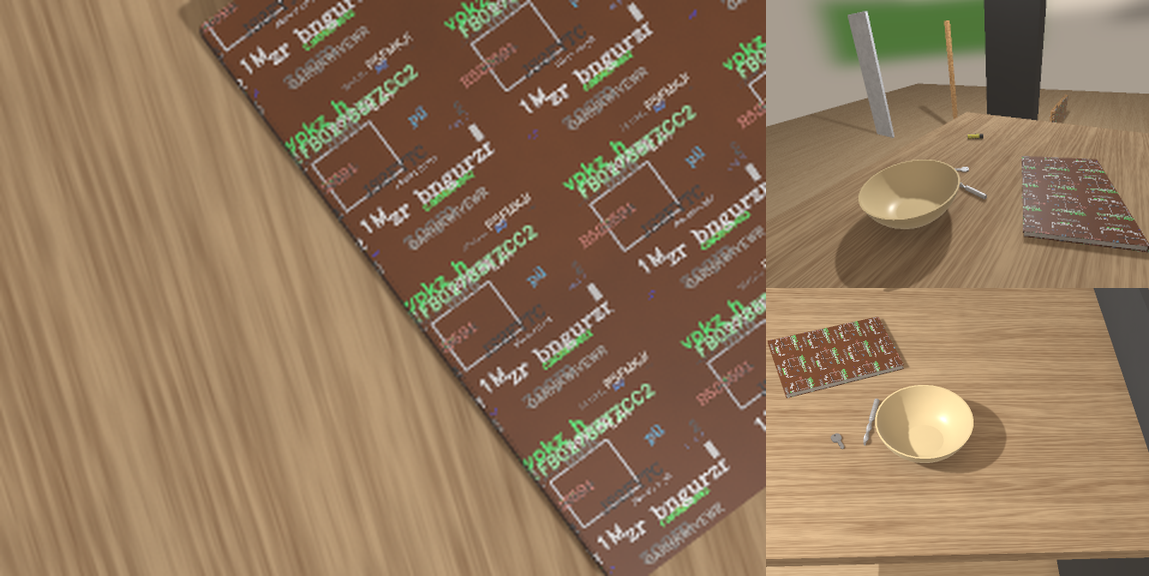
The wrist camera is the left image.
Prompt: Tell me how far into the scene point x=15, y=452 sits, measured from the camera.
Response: About 35.4 cm.

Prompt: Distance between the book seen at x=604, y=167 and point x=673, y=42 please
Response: Approximately 5.0 cm.

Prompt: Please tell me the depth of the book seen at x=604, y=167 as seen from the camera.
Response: About 36.8 cm from the camera.

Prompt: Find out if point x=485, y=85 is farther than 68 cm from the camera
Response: no

